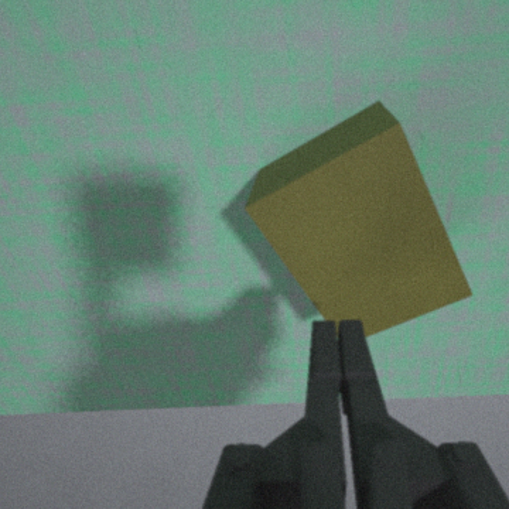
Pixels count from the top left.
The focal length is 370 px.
how far is the block in front of gripper along the direction its pointing
I need it in millimeters. Roughly is fine. -> Looks like 24 mm.
distance from fingertips to the spot at pixel (465,79) in millimeters? Roughly is fine. -> I estimate 102 mm.
With 42 mm more along my pointing direction, would I still be short of the spot at pixel (413,349)? True or false? -> true
The block, left or right of the fingertips, and how much in millimeters? Roughly is fine. -> From here, 8 mm to the right.
Determine the lateral and vertical displacement of the end effector required to align it with the spot at pixel (413,349) in the end effector's frame. I need it in millimeters. Roughly is fine. -> Shift it 49 mm to the right and 67 mm down.
